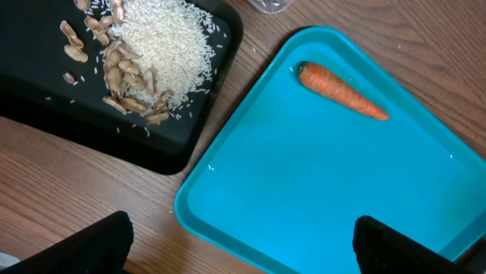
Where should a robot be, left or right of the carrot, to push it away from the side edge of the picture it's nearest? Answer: Right
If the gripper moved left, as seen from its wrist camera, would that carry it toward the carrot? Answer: No
